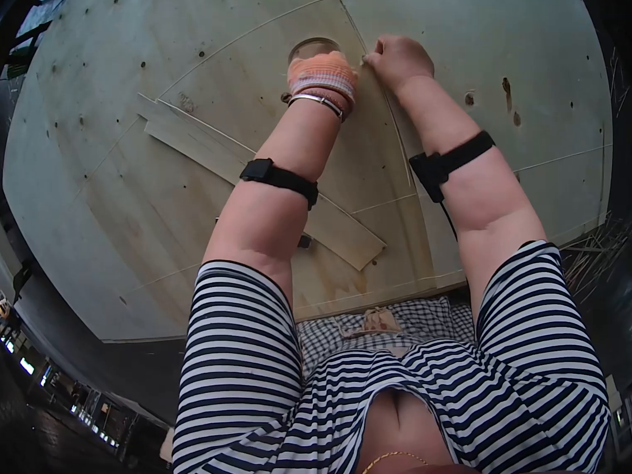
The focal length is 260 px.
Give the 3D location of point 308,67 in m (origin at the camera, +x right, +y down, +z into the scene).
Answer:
(-0.011, -0.218, 0.279)

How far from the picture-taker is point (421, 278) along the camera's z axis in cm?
53.7

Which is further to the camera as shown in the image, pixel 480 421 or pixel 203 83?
pixel 203 83

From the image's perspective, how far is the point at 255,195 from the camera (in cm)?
23.9

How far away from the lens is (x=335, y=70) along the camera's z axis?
0.28 meters

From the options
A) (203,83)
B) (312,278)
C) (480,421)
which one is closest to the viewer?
(480,421)

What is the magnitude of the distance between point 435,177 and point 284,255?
0.657 ft

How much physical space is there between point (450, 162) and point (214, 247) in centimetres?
26.2

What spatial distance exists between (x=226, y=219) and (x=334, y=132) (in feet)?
0.51

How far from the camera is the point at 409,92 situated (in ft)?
0.85

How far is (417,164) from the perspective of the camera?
0.31 metres

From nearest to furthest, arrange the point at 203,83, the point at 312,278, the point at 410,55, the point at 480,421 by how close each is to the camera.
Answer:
1. the point at 480,421
2. the point at 410,55
3. the point at 203,83
4. the point at 312,278

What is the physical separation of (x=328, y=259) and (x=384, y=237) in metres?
0.13

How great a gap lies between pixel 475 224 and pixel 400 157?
0.718 ft

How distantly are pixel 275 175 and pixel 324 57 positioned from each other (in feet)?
0.63

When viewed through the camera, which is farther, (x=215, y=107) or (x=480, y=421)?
(x=215, y=107)

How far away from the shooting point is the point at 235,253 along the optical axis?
0.737ft

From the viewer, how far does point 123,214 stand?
1.818ft

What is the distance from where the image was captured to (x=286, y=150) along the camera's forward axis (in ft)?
0.81

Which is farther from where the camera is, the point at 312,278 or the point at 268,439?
the point at 312,278

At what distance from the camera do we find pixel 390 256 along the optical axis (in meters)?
0.52

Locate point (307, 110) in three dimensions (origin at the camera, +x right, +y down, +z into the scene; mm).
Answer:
(-10, -142, 262)

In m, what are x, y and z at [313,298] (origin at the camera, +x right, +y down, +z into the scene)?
(-0.006, 0.150, 0.613)
